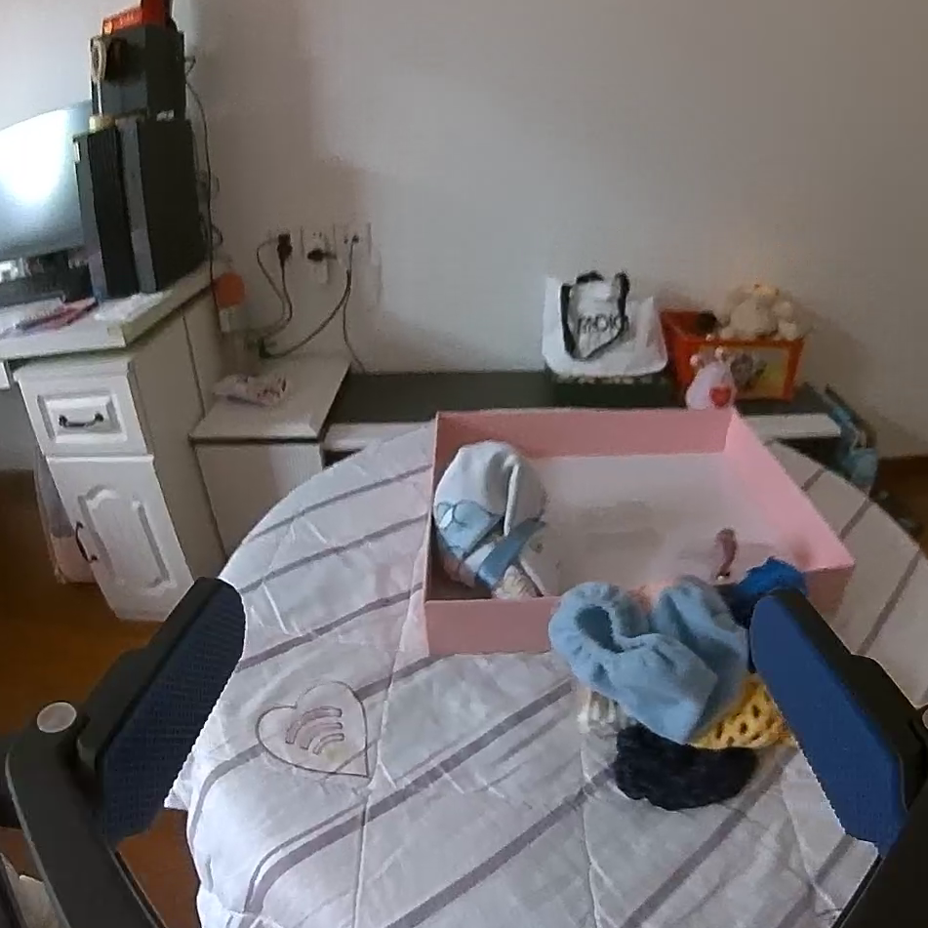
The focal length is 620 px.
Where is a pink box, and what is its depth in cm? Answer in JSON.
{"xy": [467, 620], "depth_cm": 40.8}
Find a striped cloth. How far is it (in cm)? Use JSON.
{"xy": [402, 823], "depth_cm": 29.7}
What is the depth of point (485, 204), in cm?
153.1
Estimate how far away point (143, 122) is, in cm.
109.5
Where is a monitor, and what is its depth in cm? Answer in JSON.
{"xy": [17, 188], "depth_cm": 133.4}
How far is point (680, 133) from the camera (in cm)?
145.8
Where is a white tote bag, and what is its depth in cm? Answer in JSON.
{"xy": [597, 329], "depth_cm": 154.5}
